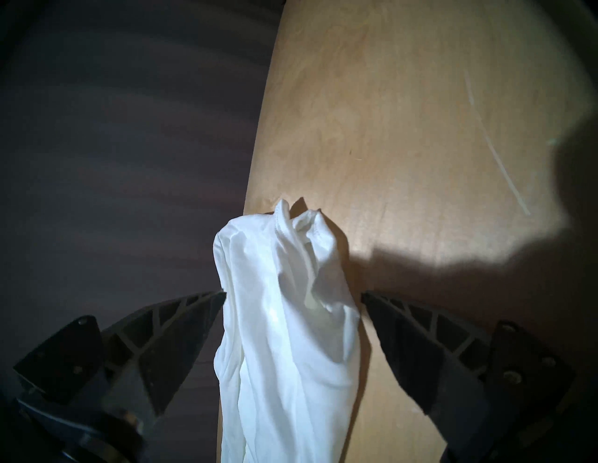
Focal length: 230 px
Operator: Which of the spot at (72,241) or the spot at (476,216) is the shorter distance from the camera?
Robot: the spot at (476,216)
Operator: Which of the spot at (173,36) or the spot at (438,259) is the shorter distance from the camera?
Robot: the spot at (438,259)
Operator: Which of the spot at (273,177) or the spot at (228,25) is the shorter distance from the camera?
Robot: the spot at (273,177)
